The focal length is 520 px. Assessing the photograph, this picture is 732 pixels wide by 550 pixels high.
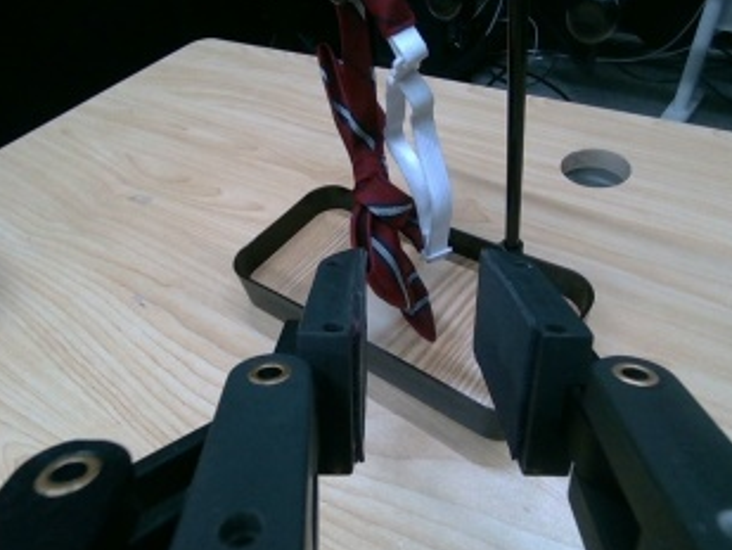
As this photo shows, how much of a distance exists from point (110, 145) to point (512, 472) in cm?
48.4

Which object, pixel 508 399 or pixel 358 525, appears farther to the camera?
pixel 358 525

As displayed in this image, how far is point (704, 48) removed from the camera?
1.32 m

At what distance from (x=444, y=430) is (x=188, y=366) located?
15.7 centimetres

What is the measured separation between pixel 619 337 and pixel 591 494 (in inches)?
9.08

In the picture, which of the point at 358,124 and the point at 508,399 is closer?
the point at 508,399

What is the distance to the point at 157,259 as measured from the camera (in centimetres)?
38.4

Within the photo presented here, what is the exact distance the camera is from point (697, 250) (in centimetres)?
31.0

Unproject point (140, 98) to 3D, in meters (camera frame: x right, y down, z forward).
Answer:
(-0.256, -0.201, 0.589)

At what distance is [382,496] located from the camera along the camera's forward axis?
0.780 ft

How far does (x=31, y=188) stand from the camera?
486 millimetres

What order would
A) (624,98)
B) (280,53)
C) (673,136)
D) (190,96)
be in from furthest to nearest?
(624,98) → (280,53) → (190,96) → (673,136)

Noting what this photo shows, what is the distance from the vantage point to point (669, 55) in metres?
1.64

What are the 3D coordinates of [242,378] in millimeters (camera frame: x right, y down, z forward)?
(-17, 14, 71)

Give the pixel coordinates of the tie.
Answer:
[368,169]

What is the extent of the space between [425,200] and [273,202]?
0.638 feet

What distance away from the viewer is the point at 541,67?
71.06 inches

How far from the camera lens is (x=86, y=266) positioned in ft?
1.28
